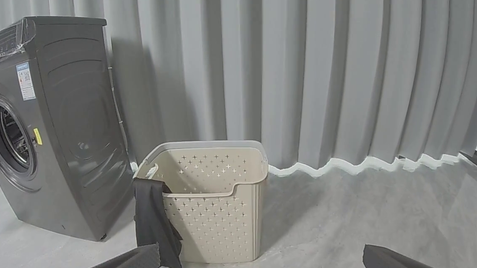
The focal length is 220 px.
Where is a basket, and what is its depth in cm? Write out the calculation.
Location: (215, 179)
Endpoints: (201, 141), (201, 262)
Size in the image = 262 - 141 = 121 px
Physical size ~ 41.8 cm
Depth = focal length * physical size / size in the image = 220 * 41.8 / 121 = 76.0 cm
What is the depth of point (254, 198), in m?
0.560
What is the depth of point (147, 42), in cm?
93.0
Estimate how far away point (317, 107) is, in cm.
105.8
